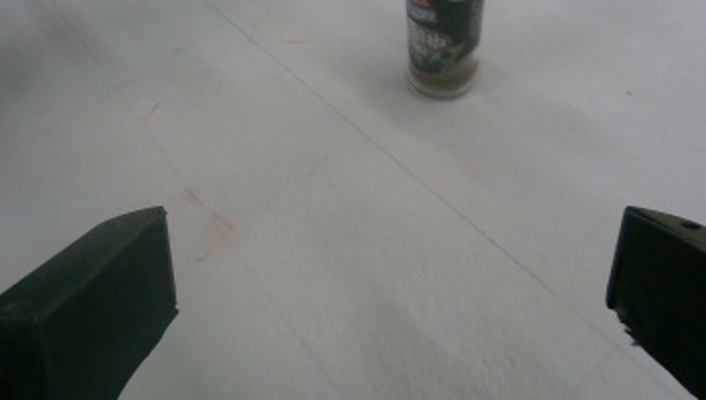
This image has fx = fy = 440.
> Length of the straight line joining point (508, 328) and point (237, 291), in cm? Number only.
11.8
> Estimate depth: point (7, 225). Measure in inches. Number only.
9.5
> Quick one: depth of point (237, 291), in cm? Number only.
20.1
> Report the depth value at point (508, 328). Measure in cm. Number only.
17.5
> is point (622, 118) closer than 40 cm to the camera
Yep.
